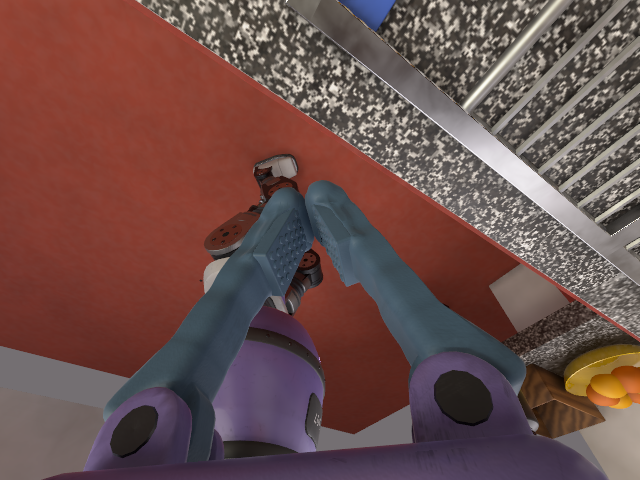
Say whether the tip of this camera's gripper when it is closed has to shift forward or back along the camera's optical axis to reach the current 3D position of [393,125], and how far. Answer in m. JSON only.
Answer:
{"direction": "forward", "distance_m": 0.236}

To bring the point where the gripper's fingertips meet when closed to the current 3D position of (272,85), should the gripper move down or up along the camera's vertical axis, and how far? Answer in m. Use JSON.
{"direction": "up", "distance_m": 0.165}

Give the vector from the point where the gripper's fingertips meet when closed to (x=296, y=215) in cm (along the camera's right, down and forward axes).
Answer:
(-0.5, 0.4, -1.6)

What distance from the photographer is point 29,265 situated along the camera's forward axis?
1.717 metres

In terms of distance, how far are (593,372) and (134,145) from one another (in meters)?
2.074

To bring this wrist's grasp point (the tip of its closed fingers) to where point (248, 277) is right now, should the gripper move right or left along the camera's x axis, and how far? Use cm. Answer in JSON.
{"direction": "left", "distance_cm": 1.9}

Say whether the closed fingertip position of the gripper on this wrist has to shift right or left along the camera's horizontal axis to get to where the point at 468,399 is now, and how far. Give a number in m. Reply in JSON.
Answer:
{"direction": "right", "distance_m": 0.030}

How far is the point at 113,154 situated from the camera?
1.314 meters

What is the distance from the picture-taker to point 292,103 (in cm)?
35.4

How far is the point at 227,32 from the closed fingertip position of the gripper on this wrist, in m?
0.285

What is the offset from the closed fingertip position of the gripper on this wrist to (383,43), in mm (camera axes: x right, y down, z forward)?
(69, -187, 166)

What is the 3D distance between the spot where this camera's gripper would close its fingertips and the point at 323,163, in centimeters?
126.1

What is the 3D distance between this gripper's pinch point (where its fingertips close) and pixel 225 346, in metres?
0.070

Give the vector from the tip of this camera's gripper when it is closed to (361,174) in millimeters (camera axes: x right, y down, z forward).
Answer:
(199, -294, 1251)

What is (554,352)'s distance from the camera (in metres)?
1.062

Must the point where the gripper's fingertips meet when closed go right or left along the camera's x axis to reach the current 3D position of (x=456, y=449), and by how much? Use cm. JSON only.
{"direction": "right", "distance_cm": 2.2}

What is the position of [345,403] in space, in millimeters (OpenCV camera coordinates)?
(247, 1585, 2863)

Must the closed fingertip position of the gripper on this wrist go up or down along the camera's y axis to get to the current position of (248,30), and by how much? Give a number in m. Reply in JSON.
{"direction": "up", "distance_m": 0.206}

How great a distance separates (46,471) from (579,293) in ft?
12.320

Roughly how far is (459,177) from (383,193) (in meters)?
1.050
